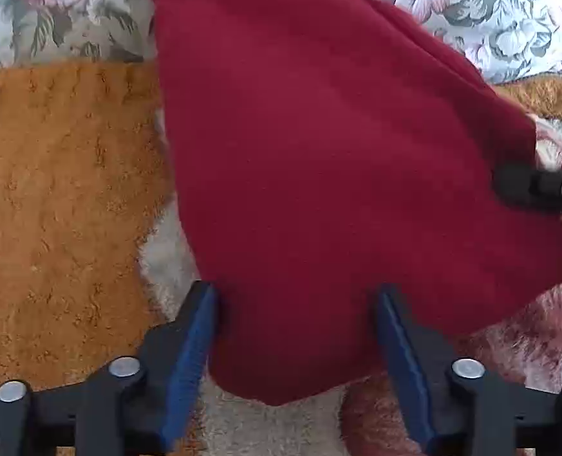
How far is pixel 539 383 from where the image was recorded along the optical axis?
163 mm

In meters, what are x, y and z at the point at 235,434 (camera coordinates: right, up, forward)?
(-0.017, -0.077, 0.132)

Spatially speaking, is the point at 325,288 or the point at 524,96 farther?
the point at 524,96

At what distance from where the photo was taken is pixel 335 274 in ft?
0.414

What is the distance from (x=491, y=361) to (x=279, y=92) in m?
0.161

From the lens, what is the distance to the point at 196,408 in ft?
0.445

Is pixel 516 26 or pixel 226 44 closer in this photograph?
pixel 226 44

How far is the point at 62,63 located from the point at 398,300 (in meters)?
0.285

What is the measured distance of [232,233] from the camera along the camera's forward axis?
0.134 meters

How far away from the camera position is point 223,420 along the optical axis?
0.135 meters

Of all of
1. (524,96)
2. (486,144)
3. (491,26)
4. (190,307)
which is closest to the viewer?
(190,307)

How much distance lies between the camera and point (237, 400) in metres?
0.140

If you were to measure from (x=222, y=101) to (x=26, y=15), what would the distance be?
0.682 ft

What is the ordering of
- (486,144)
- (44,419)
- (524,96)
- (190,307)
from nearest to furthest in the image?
1. (44,419)
2. (190,307)
3. (486,144)
4. (524,96)

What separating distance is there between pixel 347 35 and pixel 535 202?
0.117 meters

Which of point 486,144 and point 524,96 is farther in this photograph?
point 524,96

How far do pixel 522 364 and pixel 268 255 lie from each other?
0.484 ft

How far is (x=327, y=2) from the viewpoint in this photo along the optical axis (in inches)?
6.66

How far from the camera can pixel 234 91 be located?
0.156 meters

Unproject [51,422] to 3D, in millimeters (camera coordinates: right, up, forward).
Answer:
(-49, -42, 66)

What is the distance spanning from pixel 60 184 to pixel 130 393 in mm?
155

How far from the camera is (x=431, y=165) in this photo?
0.153 meters

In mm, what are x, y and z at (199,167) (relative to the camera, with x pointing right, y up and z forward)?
(-31, 23, 147)
